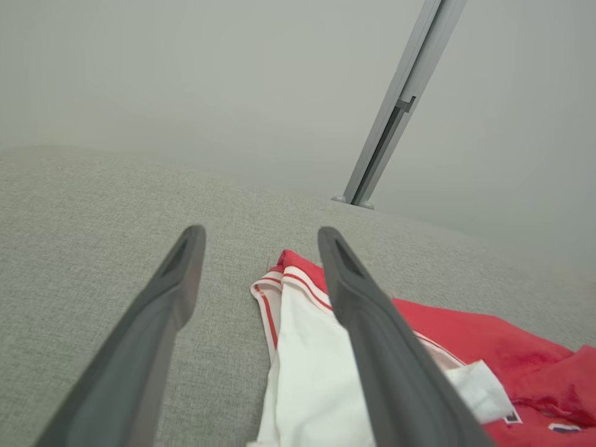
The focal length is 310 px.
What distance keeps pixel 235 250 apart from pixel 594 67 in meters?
0.841

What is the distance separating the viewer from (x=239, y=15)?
0.550 m

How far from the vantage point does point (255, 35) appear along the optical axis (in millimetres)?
569

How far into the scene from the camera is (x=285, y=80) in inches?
24.39

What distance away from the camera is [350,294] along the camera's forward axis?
77 millimetres

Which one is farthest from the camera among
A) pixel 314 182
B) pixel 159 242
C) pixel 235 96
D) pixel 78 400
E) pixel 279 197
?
pixel 314 182

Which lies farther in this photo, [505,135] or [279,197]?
[505,135]

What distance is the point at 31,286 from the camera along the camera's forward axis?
0.639 feet

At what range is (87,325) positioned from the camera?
185 millimetres

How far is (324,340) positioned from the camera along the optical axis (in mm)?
212

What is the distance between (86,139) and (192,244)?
0.757 m

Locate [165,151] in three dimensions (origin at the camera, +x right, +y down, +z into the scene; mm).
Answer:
(-311, -172, 686)

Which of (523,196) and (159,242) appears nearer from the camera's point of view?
(159,242)

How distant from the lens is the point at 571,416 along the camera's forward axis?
0.727 ft

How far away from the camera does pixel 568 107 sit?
67.8cm

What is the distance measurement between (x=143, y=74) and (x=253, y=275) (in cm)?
56.4

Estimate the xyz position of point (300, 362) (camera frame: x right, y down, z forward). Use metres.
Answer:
(0.002, 0.088, 0.195)

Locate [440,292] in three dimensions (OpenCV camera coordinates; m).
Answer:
(0.143, 0.069, 0.317)

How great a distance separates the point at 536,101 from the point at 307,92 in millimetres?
500

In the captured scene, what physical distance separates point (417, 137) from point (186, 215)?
0.590 metres

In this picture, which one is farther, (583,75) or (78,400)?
(583,75)

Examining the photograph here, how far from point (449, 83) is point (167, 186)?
61.4cm

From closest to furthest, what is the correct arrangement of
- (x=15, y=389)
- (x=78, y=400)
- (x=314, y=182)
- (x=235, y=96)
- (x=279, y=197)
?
(x=78, y=400) → (x=15, y=389) → (x=279, y=197) → (x=235, y=96) → (x=314, y=182)
